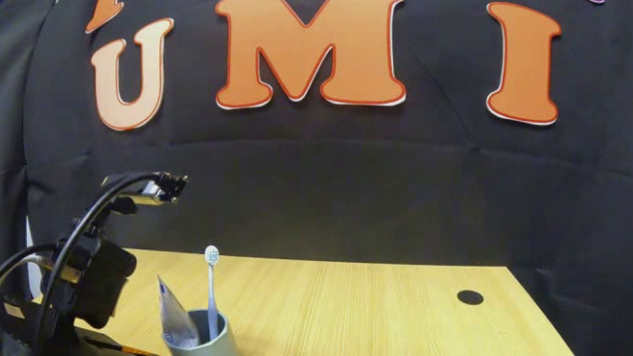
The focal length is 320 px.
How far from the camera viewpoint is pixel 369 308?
0.45m

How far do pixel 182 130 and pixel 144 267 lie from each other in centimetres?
36.1

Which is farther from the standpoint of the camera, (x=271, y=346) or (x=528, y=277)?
(x=528, y=277)

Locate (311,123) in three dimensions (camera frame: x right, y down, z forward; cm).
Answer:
(-0.9, -11.4, 56.7)

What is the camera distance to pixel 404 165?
0.56 metres

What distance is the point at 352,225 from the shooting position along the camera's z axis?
0.61 metres

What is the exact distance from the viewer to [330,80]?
53.6 centimetres

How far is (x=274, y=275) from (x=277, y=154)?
26.3 cm

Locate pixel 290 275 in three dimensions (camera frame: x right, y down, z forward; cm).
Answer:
(-5.1, 20.8, 57.3)

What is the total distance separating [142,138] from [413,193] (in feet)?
1.92

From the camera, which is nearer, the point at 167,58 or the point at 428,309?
the point at 428,309

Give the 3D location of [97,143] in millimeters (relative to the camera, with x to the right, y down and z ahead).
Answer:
(-539, -147, 659)

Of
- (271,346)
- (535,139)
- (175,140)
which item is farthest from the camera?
(175,140)

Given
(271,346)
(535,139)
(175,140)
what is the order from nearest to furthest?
(271,346) → (535,139) → (175,140)

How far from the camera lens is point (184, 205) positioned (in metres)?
0.67

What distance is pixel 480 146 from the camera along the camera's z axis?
0.52 meters

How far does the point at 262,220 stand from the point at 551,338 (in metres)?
0.59

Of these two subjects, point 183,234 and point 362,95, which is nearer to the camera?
point 362,95

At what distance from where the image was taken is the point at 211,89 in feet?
1.90

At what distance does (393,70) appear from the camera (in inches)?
20.14

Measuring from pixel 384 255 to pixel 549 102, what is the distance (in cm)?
48.9

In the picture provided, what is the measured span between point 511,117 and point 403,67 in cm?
21.3

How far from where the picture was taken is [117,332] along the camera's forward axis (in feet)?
1.25
